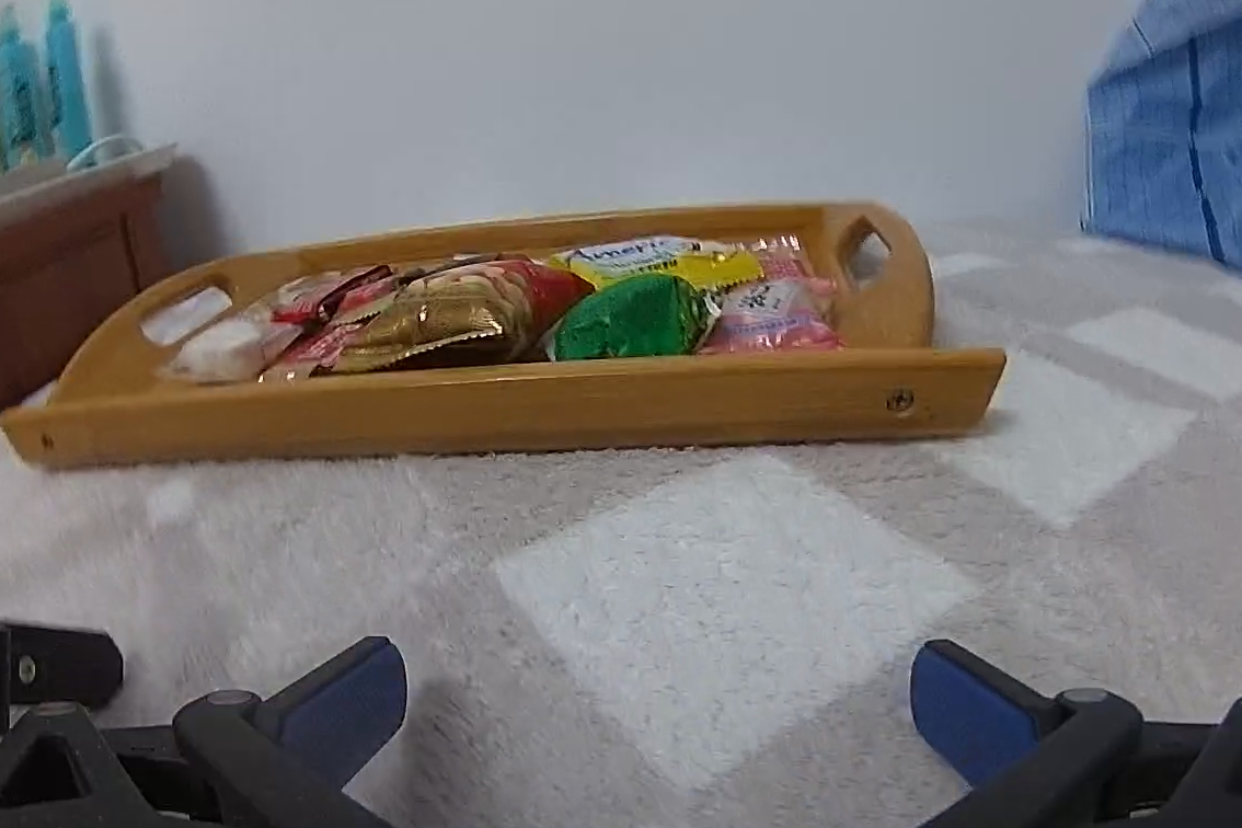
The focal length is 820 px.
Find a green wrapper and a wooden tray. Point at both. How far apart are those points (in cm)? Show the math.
Green wrapper: at (643, 317), depth ≈ 25.4 cm
Wooden tray: at (886, 387), depth ≈ 22.3 cm
Gap across the image ≈ 7.3 cm
Depth gap = 25.4 − 22.3 = 3.1 cm
Distance = √(gap across the image² + depth gap²) = √(7.3² + 3.1²) = 7.9 cm
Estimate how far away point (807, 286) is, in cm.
28.0
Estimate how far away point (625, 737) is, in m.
0.151
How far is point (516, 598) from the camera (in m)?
0.188
